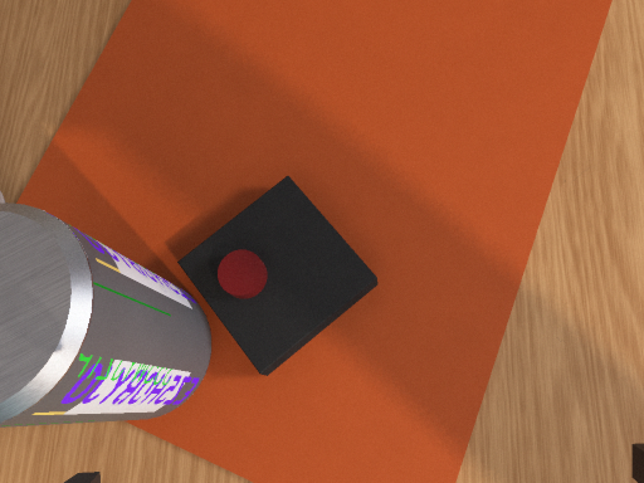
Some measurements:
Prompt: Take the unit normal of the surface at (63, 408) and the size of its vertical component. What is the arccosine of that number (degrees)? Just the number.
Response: 90

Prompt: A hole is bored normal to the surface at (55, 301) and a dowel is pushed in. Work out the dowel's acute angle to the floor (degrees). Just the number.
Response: 90

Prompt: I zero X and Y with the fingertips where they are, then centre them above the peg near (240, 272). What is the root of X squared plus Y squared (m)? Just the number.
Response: 0.09

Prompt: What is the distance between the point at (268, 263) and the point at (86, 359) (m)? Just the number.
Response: 0.11

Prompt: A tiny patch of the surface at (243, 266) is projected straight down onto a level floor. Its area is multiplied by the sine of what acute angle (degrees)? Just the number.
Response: 90

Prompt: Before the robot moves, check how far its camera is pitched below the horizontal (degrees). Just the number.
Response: 72

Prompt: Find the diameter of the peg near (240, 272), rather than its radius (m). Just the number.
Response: 0.02

